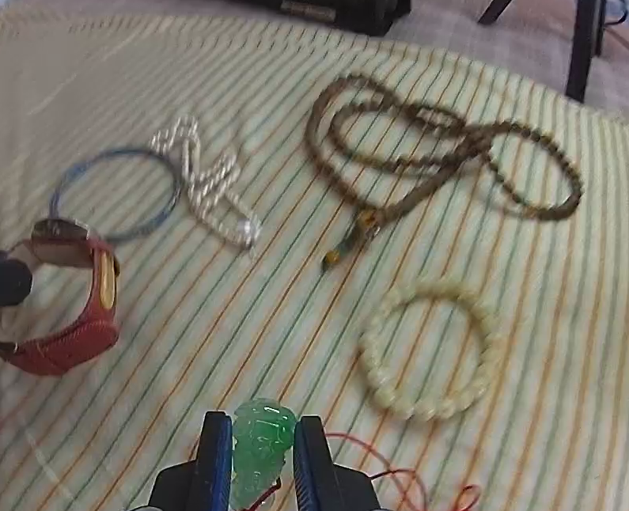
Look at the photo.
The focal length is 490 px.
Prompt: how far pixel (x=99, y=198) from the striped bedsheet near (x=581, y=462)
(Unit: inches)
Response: Approximately 9.9 inches.

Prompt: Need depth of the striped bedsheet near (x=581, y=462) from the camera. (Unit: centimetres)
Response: Approximately 15.5 centimetres.

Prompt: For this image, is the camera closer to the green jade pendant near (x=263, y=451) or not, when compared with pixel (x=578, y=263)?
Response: Yes.

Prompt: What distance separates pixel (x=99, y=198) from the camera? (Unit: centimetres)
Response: Approximately 23.2 centimetres.

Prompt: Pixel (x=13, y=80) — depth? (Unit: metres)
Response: Approximately 0.311 metres.

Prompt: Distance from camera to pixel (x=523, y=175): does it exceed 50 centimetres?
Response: No.

